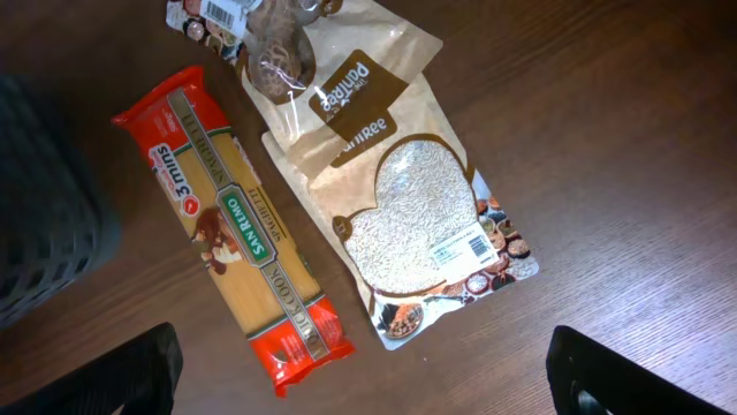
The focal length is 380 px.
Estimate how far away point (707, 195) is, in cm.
32.0
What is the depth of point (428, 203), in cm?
33.1
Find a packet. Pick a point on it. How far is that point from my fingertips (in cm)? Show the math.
Where the fingertips would meet: pixel (364, 344), depth ≈ 9.5 cm
Packet: pixel (175, 121), depth ≈ 34.2 cm
Ahead = object depth - fingertip depth = 34.2 - 9.5 = 24.7 cm
Right of the fingertips ≈ -17.4 cm
Down from the fingertips ≈ -11.3 cm
Distance = sqrt(ahead^2 + right^2 + down^2) = sqrt(24.7^2 + (-17.4)^2 + (-11.3)^2) = 32.3 cm
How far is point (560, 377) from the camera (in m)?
0.089
